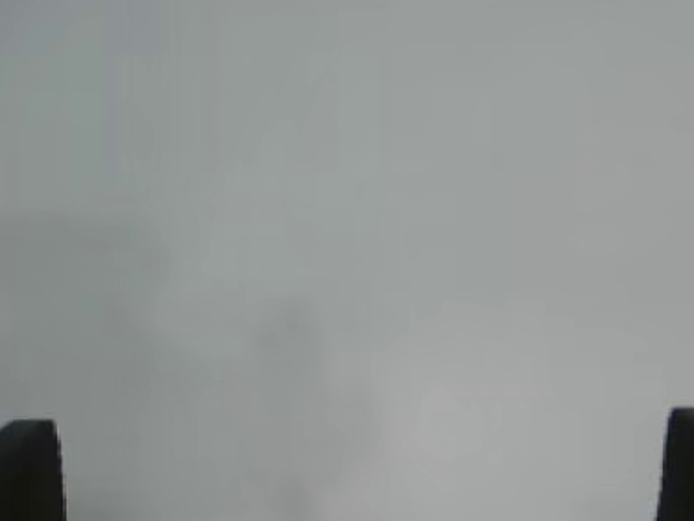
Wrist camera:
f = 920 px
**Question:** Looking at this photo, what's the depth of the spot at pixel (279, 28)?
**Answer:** 49.6 cm

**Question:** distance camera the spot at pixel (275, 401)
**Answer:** 38.0 cm

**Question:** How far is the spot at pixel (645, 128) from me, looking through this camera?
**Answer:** 44.5 cm

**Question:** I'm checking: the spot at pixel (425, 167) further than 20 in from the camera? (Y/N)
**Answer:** N

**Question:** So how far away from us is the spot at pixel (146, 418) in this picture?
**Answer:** 37.9 cm

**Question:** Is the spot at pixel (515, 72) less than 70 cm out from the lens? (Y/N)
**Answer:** Y

